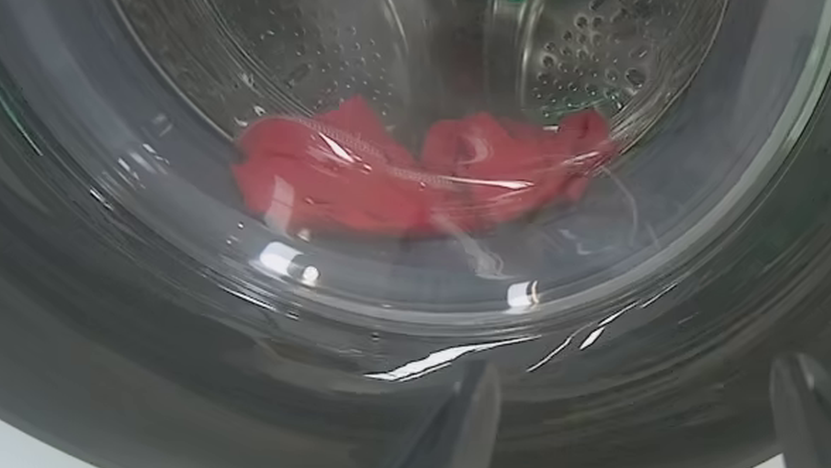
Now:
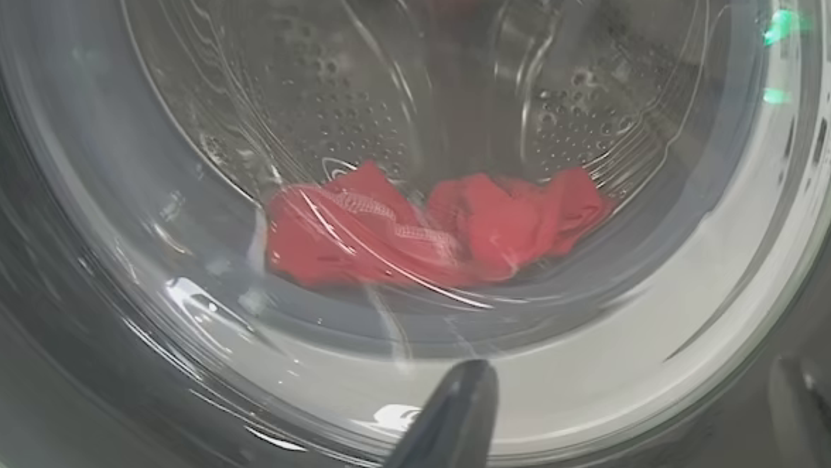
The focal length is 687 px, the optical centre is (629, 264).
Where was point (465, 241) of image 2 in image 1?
[466, 184]
